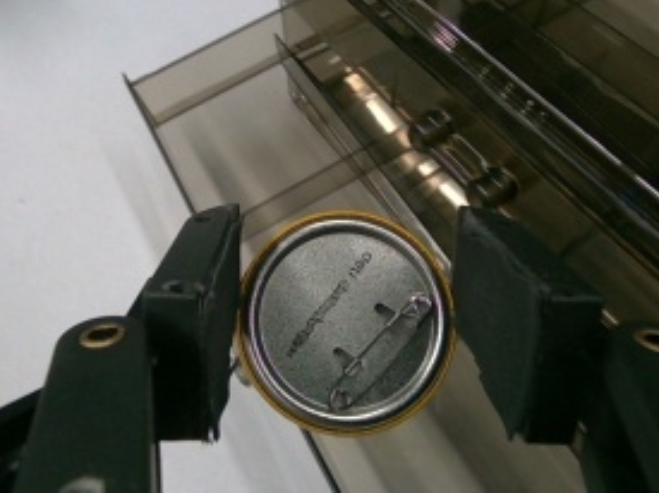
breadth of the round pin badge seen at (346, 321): 0.034 m.
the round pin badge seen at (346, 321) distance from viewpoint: 0.086 m.
